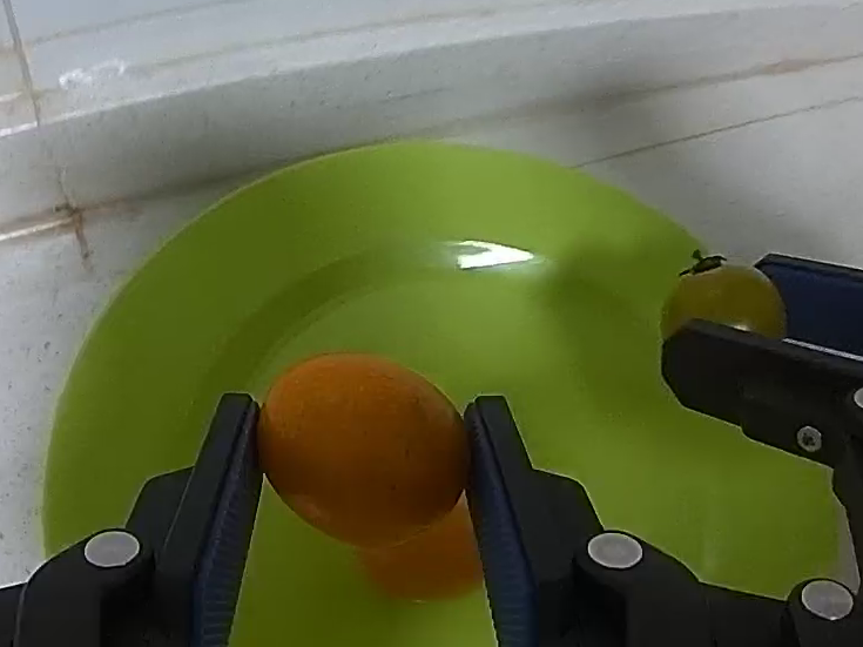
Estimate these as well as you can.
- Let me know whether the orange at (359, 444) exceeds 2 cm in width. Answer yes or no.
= yes
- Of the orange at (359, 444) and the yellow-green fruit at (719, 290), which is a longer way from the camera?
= yellow-green fruit
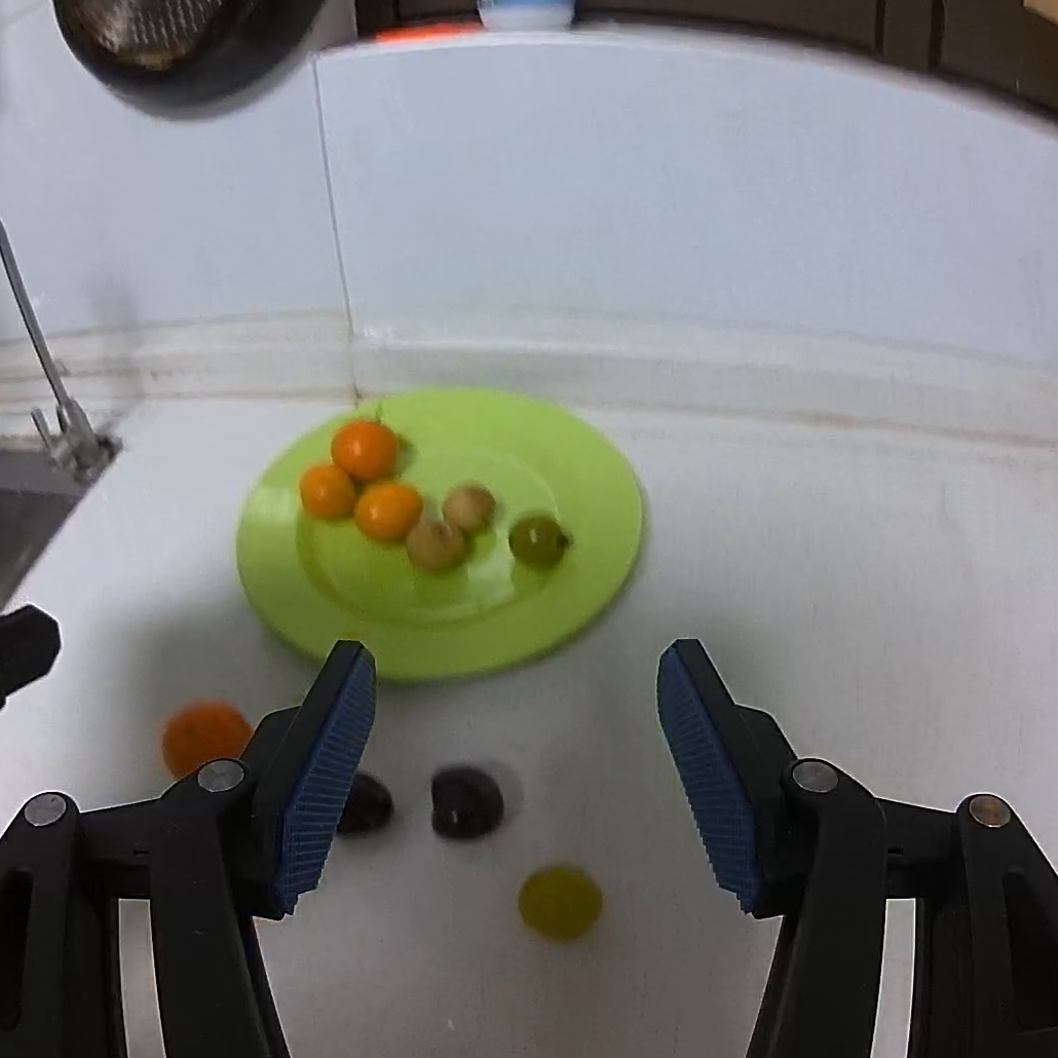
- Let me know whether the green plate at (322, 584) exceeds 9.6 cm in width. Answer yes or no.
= yes
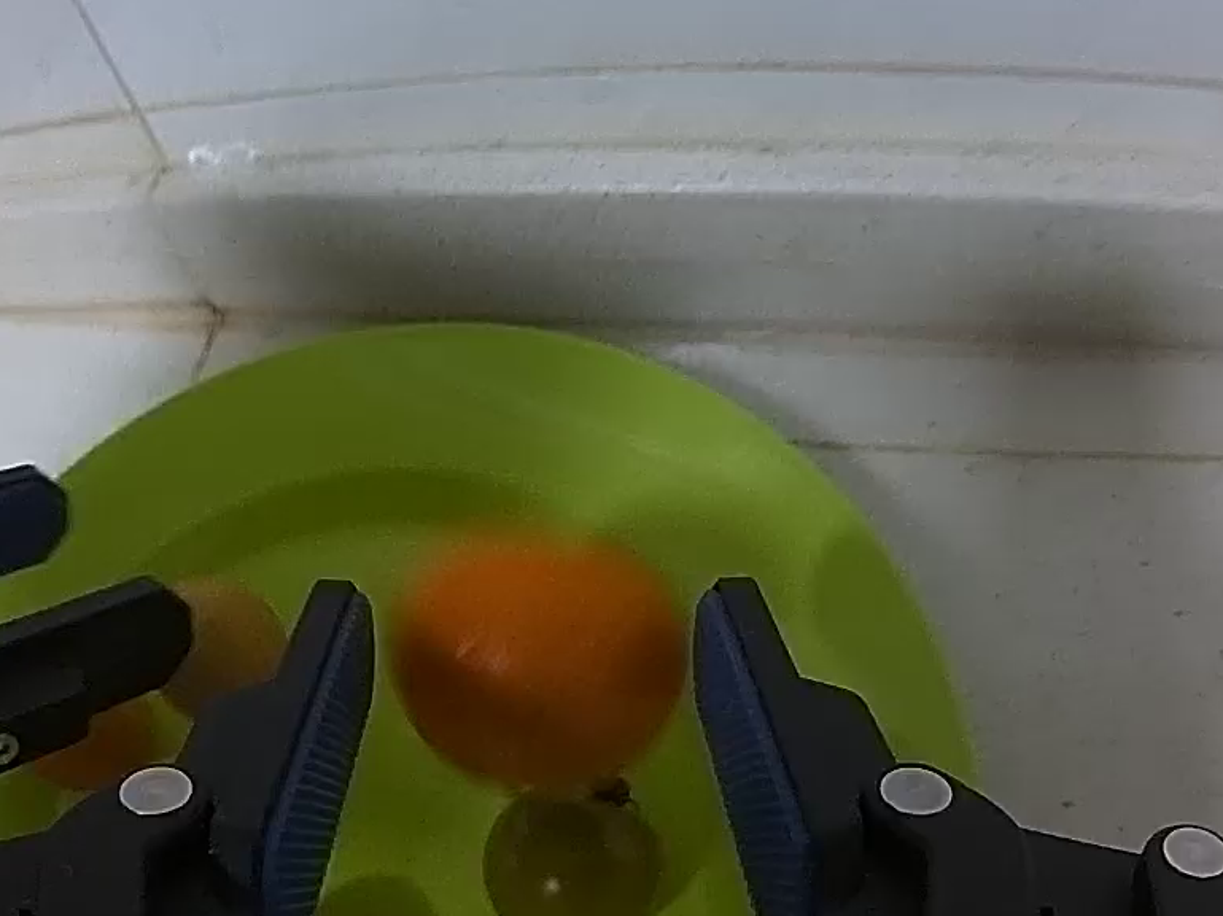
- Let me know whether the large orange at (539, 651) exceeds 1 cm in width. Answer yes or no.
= yes
